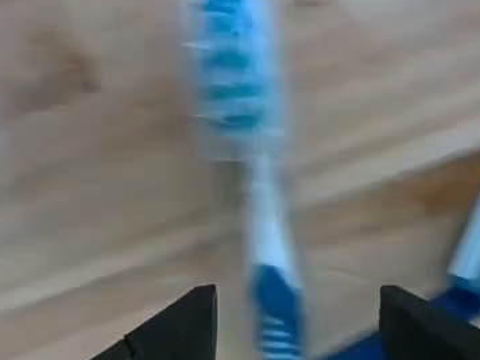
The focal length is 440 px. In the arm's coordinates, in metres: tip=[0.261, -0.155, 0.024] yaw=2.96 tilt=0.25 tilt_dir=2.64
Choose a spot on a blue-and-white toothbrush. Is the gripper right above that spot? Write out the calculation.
Blue-and-white toothbrush: at (229, 24)
Spot straight below the gripper: (287, 293)
Gap right in the picture ≈ -0.013 m
Gap up in the picture ≈ 0.064 m
Picture right, in the arm's axes = (cos(yaw), sin(yaw)) = (cos(2.96), sin(2.96)) = (-0.984, 0.181)
Picture up, in the arm's axes = (-sin(yaw), cos(yaw)) = (-0.181, -0.984)
Move = gap right × picture right + gap up × picture up = -0.013 × (-0.984, 0.181) + 0.064 × (-0.181, -0.984) = (0.001, -0.065) m
Goal = tip + move = (0.261, -0.155) + (0.001, -0.065) = (0.262, -0.220) m
Length of the move = √(0.001² + (-0.065)²) = 0.065 m
Lined up (within 0.02 m)? 0.065 ≥ 0.02, so no
